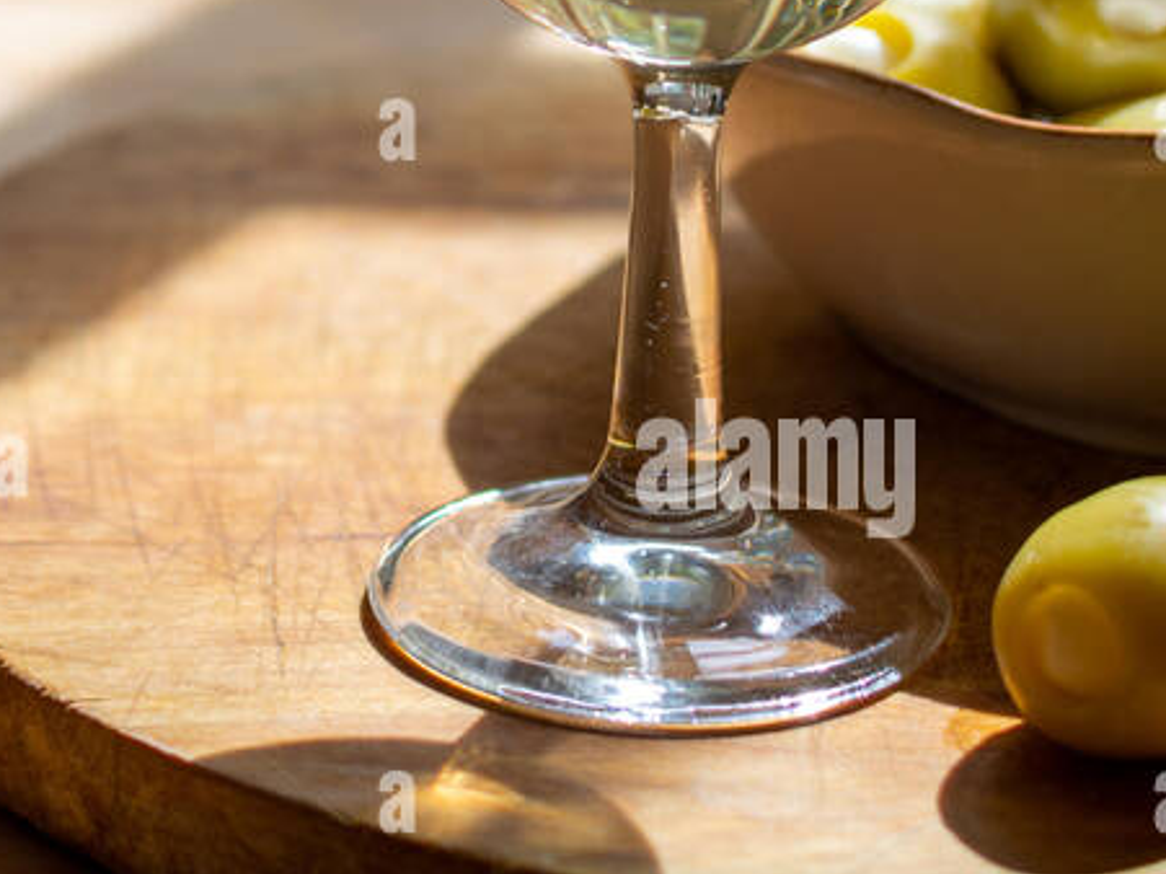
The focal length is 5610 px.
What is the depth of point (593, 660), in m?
0.556
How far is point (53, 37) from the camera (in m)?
0.778
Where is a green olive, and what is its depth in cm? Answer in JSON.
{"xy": [1151, 616], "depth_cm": 53.1}
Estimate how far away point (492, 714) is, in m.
0.548
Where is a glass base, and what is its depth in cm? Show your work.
Position in the image: (652, 616)
Opposite edges: (371, 596), (942, 629)
Size in pixels = sqrt((942 - 371)^2 + (629 - 596)^2) = 572 px
Real size: about 5.8 cm
Distance = focal length * real size / size in pixels = 5610 * 5.8 / 572 = 56.9 cm
